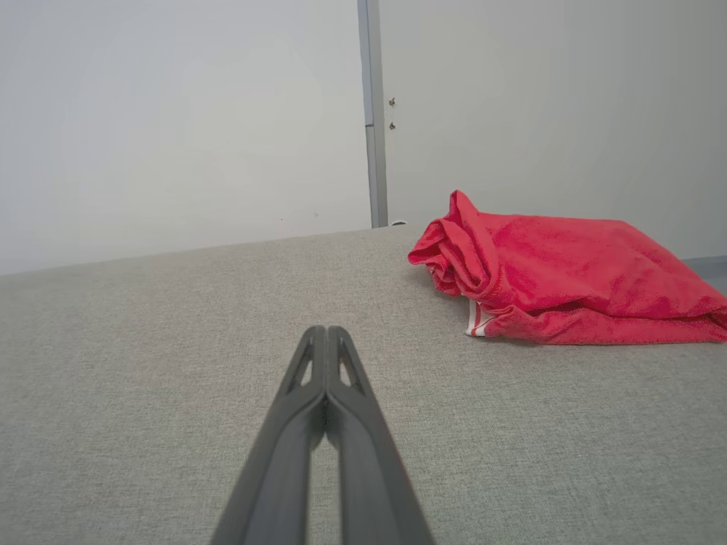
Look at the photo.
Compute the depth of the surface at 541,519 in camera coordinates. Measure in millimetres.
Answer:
173mm
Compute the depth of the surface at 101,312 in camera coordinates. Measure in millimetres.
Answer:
323mm
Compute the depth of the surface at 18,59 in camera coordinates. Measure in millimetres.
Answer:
511mm
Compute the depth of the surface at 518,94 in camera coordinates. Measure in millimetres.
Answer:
706mm
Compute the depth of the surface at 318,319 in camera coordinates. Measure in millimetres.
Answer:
297mm
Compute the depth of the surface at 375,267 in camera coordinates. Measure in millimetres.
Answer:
368mm
